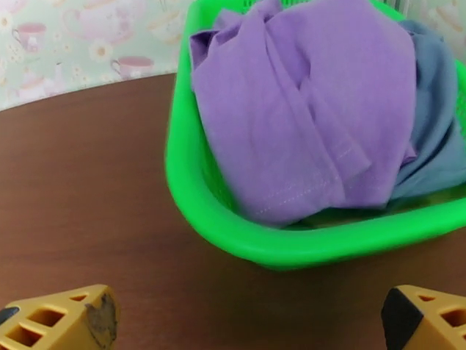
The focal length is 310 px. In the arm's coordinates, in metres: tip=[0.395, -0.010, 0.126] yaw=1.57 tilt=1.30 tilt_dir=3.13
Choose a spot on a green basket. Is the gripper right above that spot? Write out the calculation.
Green basket: pixel (341, 244)
Spot straight below the gripper: below the picture
Offset right in the picture ~ 0.030 m
Offset up in the picture ~ 0.028 m
Picture right, in the arm's axes = (cos(yaw), sin(yaw)) = (cos(1.57), sin(1.57)) = (0.001, 1.000)
Picture up, in the arm's axes = (-sin(yaw), cos(yaw)) = (-1.000, 0.001)
Move = offset right * picture right + offset up * picture up = 0.030 * (0.001, 1.000) + 0.028 * (-1.000, 0.001) = (-0.028, 0.030) m
New position = tip + move = (0.395, -0.010) + (-0.028, 0.030) = (0.367, 0.020) m
Distance to move = sqrt((-0.028)**2 + 0.030**2) = 0.041 m
Lined up (within 0.02 m)? 0.041 >= 0.02, so no
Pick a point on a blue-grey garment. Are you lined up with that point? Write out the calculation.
Blue-grey garment: pixel (434, 116)
Spot straight below the gripper: below the picture
Offset right in the picture ~ 0.133 m
Offset up in the picture ~ 0.139 m
Picture right, in the arm's axes = (cos(yaw), sin(yaw)) = (cos(1.57), sin(1.57)) = (0.001, 1.000)
Picture up, in the arm's axes = (-sin(yaw), cos(yaw)) = (-1.000, 0.001)
Move = offset right * picture right + offset up * picture up = 0.133 * (0.001, 1.000) + 0.139 * (-1.000, 0.001) = (-0.139, 0.133) m
New position = tip + move = (0.395, -0.010) + (-0.139, 0.133) = (0.256, 0.123) m
Distance to move = sqrt((-0.139)**2 + 0.133**2) = 0.192 m
Lined up (within 0.02 m)? 0.192 >= 0.02, so no
